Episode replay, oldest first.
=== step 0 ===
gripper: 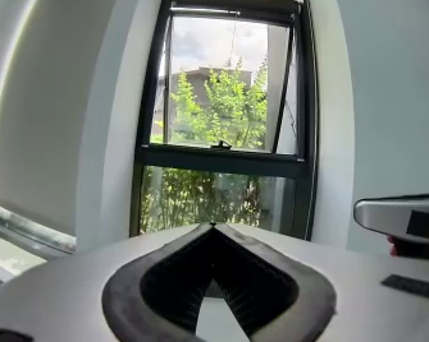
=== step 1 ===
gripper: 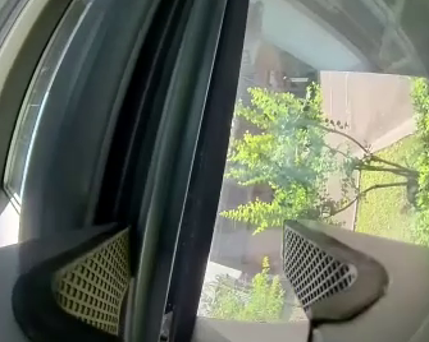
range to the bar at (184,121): 4 inches.
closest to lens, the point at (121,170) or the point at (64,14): The point at (121,170).
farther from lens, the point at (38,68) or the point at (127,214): The point at (38,68).
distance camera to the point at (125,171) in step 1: 4 inches.
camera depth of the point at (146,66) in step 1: 3 inches.
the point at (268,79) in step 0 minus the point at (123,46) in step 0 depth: 17 inches.
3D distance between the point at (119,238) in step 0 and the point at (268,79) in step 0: 40 inches.
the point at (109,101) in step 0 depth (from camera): 20 inches.
